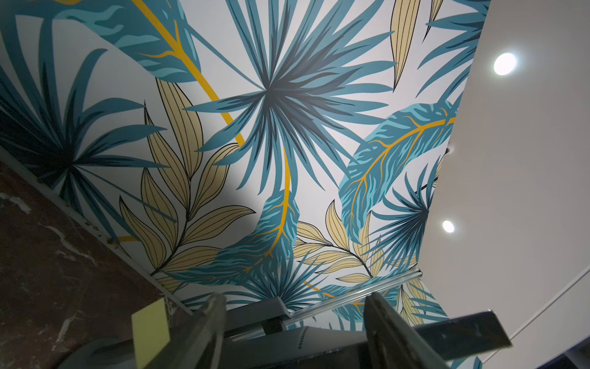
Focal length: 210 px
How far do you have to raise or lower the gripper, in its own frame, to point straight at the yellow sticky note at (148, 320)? down by 1.3 inches
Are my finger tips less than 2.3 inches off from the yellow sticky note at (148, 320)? no
